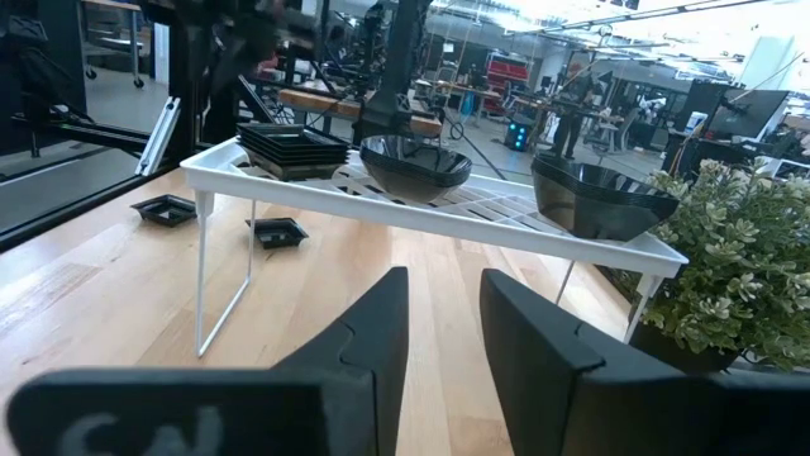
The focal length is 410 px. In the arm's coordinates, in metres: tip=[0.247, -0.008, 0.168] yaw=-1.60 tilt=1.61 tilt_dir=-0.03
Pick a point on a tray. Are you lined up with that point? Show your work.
Tray: at (275, 231)
Where the gripper would land, going straight down: below the picture
Offset right in the picture ~ -0.144 m
Offset up in the picture ~ 0.389 m
Picture right, in the arm's axes = (cos(yaw), sin(yaw)) = (cos(-1.60), sin(-1.60)) = (-0.029, -1.000)
Picture up, in the arm's axes = (-sin(yaw), cos(yaw)) = (1.000, -0.029)
Move = offset right * picture right + offset up * picture up = -0.144 * (-0.029, -1.000) + 0.389 * (1.000, -0.029) = (0.393, 0.133) m
Goal = tip + move = (0.247, -0.008) + (0.393, 0.133) = (0.640, 0.125) m
Length of the move = sqrt(0.393**2 + 0.133**2) = 0.415 m
Lined up (within 0.02 m)? 0.415 >= 0.02, so no
